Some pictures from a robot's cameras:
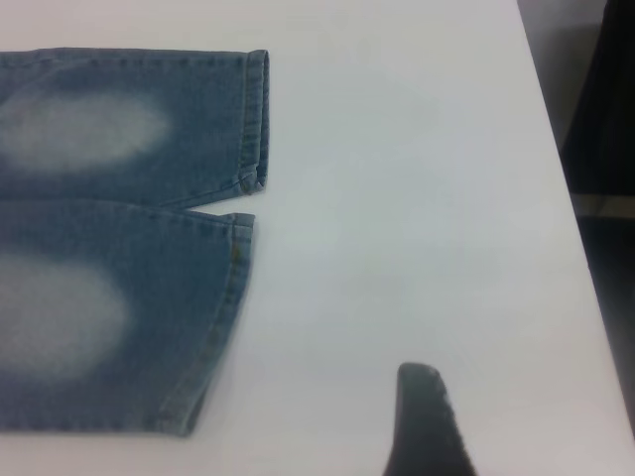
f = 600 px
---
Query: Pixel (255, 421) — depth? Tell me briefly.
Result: In camera coordinates, pixel (255, 421) has a depth of 41.9 cm.
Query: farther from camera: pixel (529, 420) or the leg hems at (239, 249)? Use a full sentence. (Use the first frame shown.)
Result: In terms of distance to the camera, between pixel (529, 420) and the leg hems at (239, 249) the larger belongs to the leg hems at (239, 249).
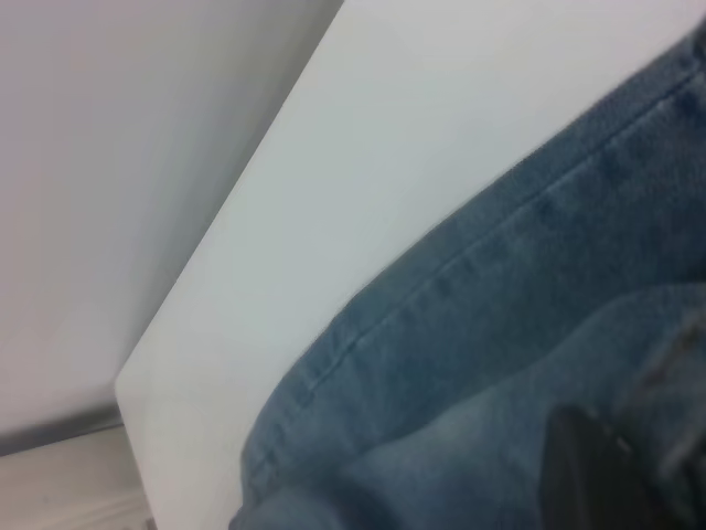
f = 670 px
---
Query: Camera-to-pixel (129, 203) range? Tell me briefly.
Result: Pixel (129, 203) appears at a camera distance of 48.9 cm.
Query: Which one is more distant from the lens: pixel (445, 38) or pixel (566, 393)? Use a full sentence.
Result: Depth comparison of pixel (445, 38) and pixel (566, 393): the farther is pixel (445, 38).
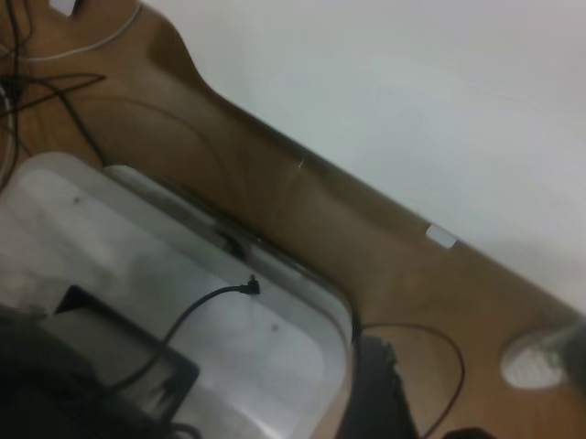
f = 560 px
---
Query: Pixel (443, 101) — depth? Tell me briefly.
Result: From the lens, pixel (443, 101) is about 35.3 cm away.
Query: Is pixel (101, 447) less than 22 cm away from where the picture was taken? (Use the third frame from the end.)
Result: no
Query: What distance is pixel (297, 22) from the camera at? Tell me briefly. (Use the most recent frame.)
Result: The z-distance from the camera to pixel (297, 22) is 36.1 cm.
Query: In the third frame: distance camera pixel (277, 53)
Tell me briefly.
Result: The z-distance from the camera to pixel (277, 53) is 36.3 cm.
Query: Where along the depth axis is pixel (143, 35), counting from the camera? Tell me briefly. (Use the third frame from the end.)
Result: The image puts pixel (143, 35) at a depth of 68.5 cm.
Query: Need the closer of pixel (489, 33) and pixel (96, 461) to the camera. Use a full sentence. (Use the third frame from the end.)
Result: Pixel (489, 33) and pixel (96, 461) differ in depth, and the closer of them is pixel (96, 461).
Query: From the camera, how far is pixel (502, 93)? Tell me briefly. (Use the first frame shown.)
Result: Pixel (502, 93) is at a depth of 58.9 cm.
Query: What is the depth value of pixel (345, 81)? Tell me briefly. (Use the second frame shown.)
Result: Looking through the camera, pixel (345, 81) is about 37.3 cm away.
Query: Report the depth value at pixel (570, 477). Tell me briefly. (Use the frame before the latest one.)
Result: Pixel (570, 477) lies at roughly 10.4 cm from the camera.
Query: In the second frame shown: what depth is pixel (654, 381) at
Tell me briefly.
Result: The distance from the camera to pixel (654, 381) is 19.3 cm.
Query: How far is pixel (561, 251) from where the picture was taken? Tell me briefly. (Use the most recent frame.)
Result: The depth of pixel (561, 251) is 34.5 cm.
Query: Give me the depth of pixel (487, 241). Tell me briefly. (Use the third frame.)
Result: Along the camera's viewing axis, pixel (487, 241) is 35.1 cm out.
